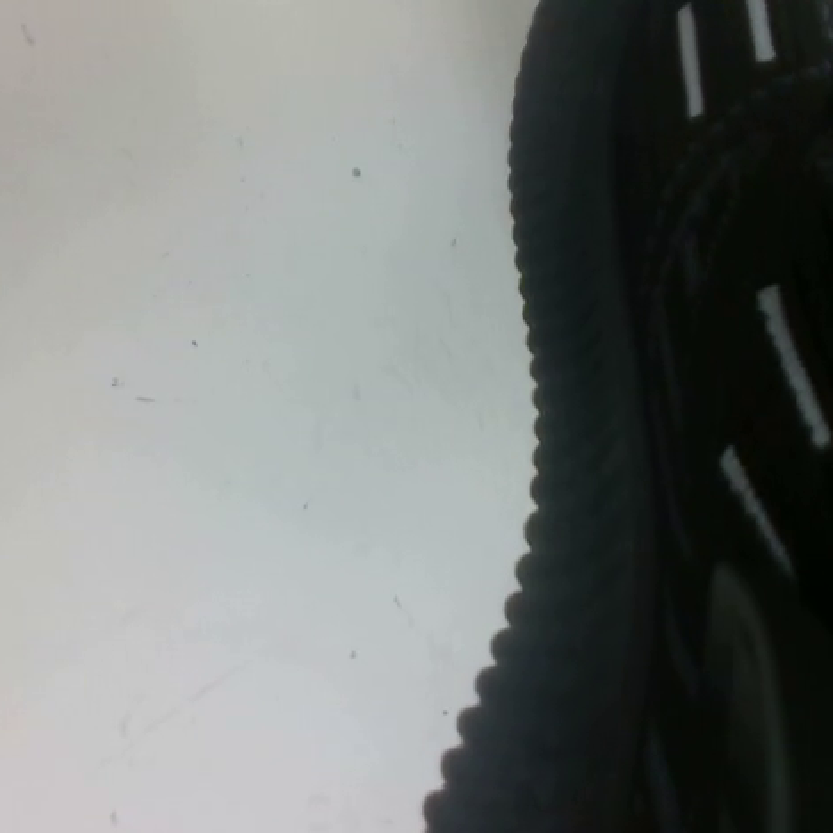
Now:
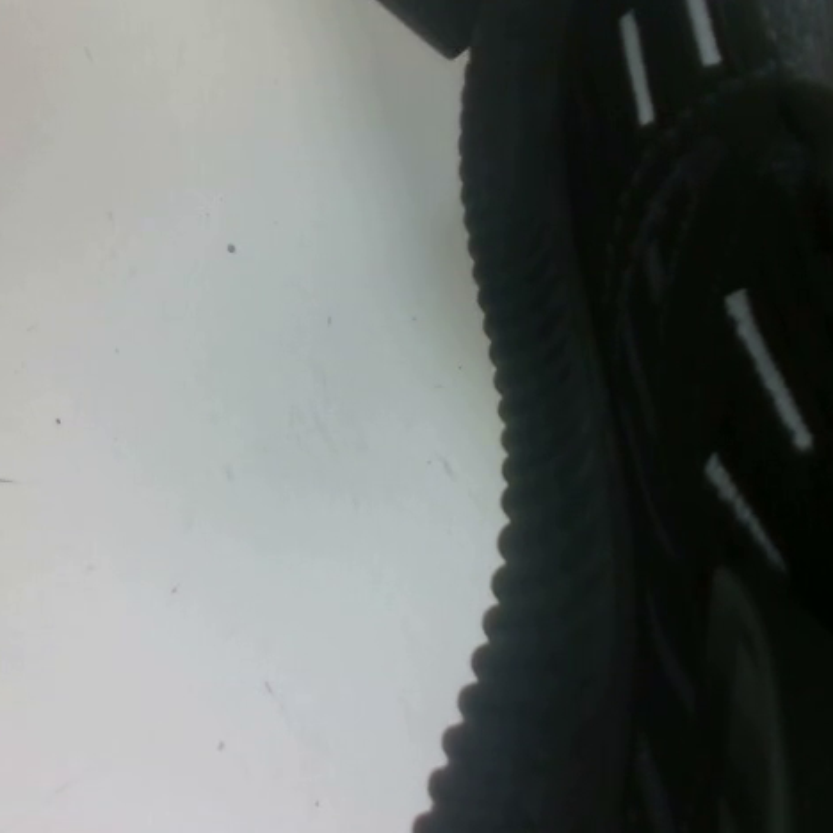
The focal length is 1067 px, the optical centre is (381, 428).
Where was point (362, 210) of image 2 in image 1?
[484, 131]
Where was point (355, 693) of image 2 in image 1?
[480, 608]
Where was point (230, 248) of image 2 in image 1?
[355, 174]
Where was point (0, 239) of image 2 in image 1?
[135, 165]
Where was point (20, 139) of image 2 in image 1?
[151, 67]
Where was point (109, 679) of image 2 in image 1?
[245, 587]
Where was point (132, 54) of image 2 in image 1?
out of view
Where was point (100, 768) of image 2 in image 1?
[239, 670]
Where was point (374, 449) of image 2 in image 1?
[497, 370]
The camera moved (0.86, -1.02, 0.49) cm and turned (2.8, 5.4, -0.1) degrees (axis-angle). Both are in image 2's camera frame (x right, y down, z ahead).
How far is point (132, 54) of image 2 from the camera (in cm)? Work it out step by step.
In image 1: out of view, so can't triangulate
Depth by eye ≈ 44.4 cm
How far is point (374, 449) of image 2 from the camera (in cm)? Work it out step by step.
In image 1: (497, 370)
Lens distortion: small
Without the rotation = (497, 370) rotated by (-2.8, -5.4, 0.1) degrees = (396, 423)
Disparity in y = 423 - 449 = -26 px
Pixels from centre = 423 - 428 = -5 px
Depth = (focal length * move down - pixels from centre * move ahead) / disparity = (1067 * (-1.02) - (-5) * 0.49) / (-26) = (-1088.34 - (-2.45)) / (-26) = -1085.89 / (-26) = 41.8 cm
